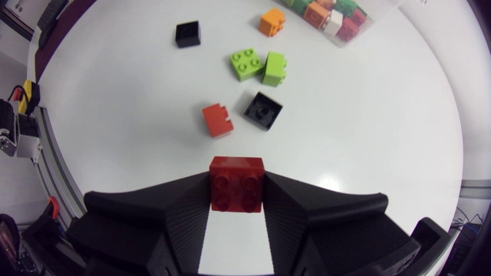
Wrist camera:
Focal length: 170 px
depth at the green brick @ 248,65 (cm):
19.3
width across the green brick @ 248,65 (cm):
3.2
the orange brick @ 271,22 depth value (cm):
19.2
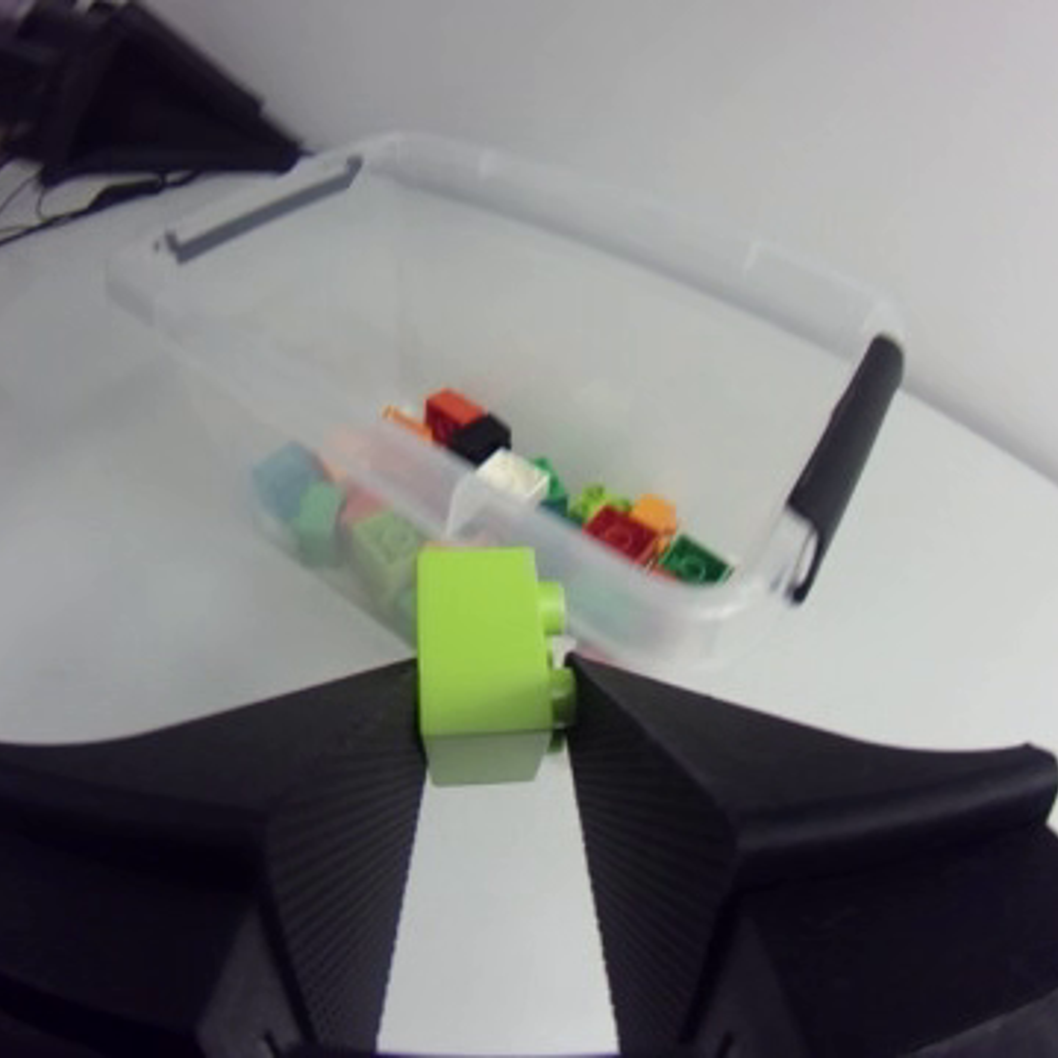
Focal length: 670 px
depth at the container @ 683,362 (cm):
29.3
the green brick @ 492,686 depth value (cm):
9.0
